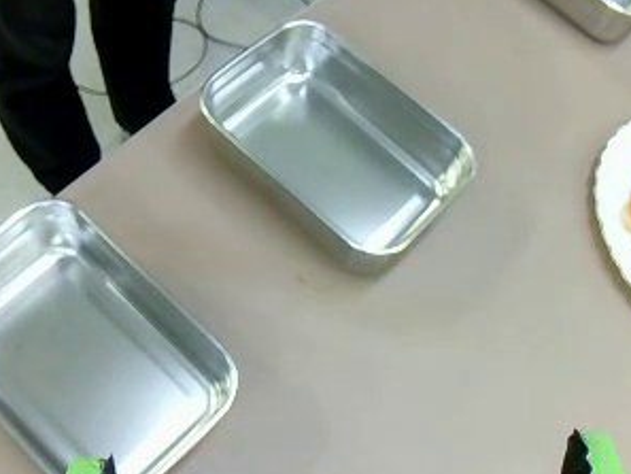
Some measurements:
<question>What is the distance between the spot at (604,105) and the spot at (589,39), measured point to point (centimetres)?</question>
<answer>Estimated: 8.0 centimetres.</answer>
<question>Depth reading at the spot at (122,179) (centimetres)?</question>
<answer>About 55.6 centimetres from the camera.</answer>
<question>which is deeper the spot at (69,171) or the spot at (366,156)</question>
<answer>It would be the spot at (69,171).</answer>
<question>Checking: how far is the spot at (122,179) from the spot at (483,113) (centimetres)?</question>
<answer>About 30.3 centimetres.</answer>
<question>Guess how far the spot at (483,113) is from the lens. (in centimetres)</question>
<answer>63.9 centimetres.</answer>
<question>From where this photo was taken, how far away is the spot at (604,105) (centimetres)?</question>
<answer>The depth is 66.6 centimetres.</answer>
